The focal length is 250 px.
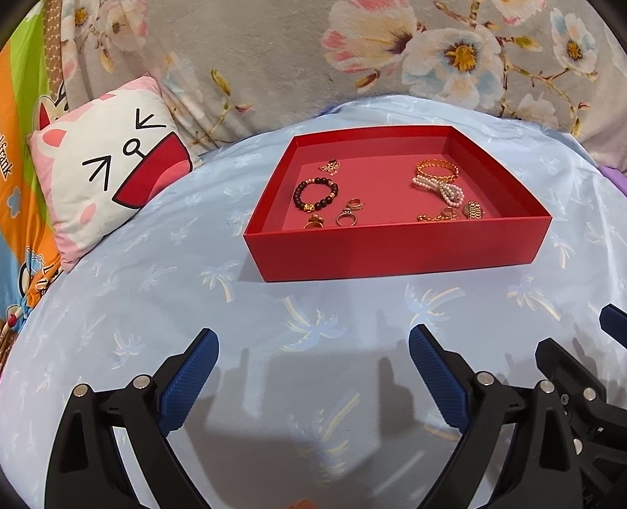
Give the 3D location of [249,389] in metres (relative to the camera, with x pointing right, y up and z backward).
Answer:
(-0.038, -0.082, -0.132)

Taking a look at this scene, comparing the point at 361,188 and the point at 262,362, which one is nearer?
the point at 262,362

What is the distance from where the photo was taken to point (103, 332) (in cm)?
17.9

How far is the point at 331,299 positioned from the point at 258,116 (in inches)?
17.68

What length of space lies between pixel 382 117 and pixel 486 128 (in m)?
0.189

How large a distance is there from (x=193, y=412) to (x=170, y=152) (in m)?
0.460

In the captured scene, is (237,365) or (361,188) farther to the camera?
(361,188)

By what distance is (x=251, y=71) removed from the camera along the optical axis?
0.381 meters

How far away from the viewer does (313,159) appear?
359mm

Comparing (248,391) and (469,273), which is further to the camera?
(469,273)

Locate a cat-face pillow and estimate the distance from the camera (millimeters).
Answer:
(108, 172), 316 millimeters

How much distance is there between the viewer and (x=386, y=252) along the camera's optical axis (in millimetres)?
165

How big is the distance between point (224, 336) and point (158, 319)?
7.6 cm

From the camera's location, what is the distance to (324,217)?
25.3 cm

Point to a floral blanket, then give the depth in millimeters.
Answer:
[352,54], 340 millimeters

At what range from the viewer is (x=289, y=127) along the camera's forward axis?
45.2 centimetres

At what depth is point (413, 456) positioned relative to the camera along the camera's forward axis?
0.087 meters

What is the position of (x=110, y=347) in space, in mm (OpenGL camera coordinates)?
(-190, -87, -164)

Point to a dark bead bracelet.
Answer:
(314, 193)

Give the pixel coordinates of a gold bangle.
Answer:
[436, 170]

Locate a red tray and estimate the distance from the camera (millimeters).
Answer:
(397, 249), 162 millimeters

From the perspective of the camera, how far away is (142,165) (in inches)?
14.28

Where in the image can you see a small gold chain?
(444, 215)
